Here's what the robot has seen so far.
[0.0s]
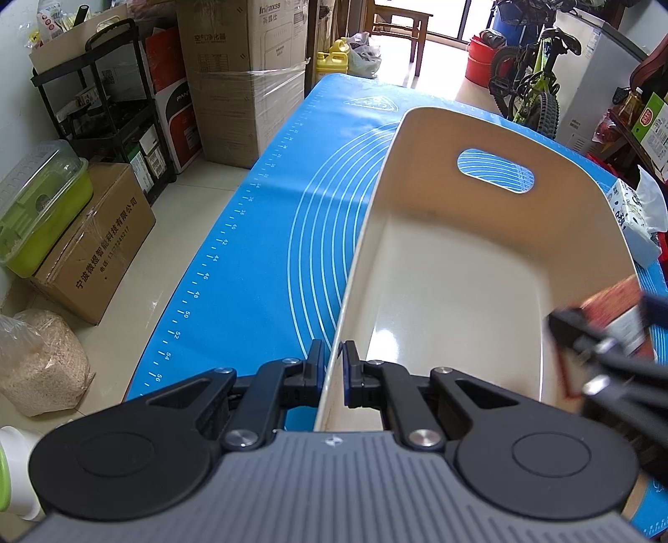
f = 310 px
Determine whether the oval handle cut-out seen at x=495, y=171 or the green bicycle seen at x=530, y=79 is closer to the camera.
the oval handle cut-out
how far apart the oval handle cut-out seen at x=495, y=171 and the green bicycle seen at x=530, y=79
72.3 cm
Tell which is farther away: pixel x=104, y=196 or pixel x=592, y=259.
pixel x=104, y=196
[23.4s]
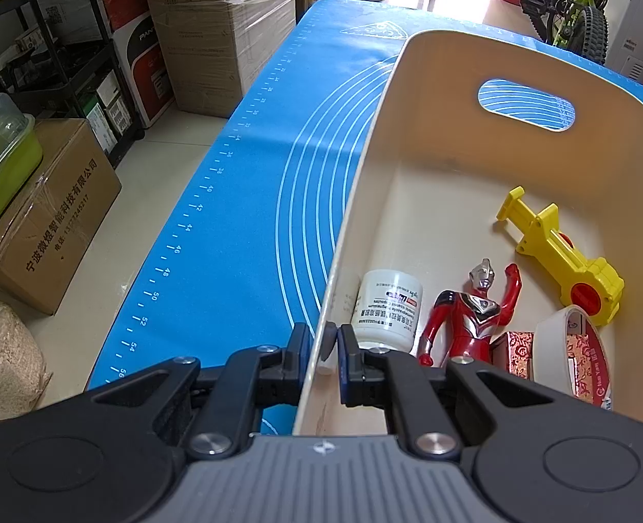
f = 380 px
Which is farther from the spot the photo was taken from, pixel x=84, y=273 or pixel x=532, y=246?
pixel x=84, y=273
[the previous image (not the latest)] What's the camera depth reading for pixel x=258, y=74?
70.8 cm
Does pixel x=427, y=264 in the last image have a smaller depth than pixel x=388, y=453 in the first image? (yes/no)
no
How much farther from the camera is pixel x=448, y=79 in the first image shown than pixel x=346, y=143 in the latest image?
131.7 cm
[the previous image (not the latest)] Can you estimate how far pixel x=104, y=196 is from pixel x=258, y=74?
51.8 cm
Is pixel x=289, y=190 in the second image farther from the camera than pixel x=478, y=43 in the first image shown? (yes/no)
no
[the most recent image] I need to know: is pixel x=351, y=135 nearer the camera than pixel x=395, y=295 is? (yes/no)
no
